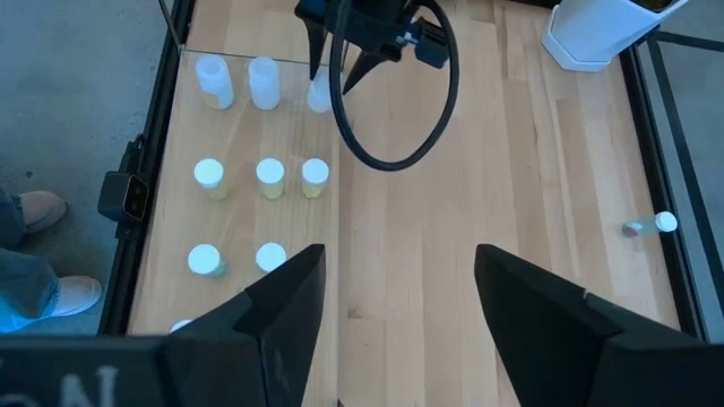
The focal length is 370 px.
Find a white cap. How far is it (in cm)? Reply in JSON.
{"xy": [269, 254], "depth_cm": 33.4}
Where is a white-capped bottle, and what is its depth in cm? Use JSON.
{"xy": [265, 78], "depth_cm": 39.1}
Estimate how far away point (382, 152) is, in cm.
50.8
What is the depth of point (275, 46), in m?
0.524
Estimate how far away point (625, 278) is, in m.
0.524
